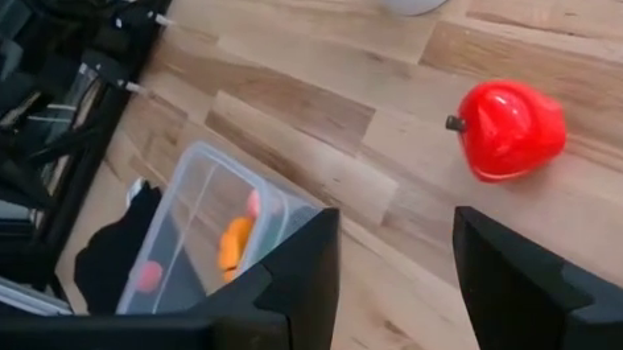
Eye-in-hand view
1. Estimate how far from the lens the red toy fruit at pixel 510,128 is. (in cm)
approx. 21.6 cm
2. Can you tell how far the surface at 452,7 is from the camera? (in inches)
approx. 12.4 in
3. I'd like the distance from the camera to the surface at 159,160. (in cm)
approx. 57.2 cm
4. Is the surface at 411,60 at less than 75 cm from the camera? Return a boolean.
true
